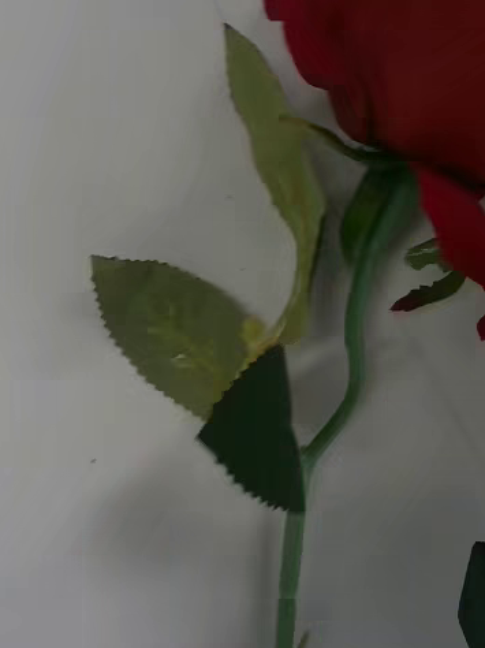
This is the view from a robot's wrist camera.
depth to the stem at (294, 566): 16.2 cm.
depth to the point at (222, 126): 14.4 cm.
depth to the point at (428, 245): 11.2 cm.
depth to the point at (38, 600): 15.8 cm.
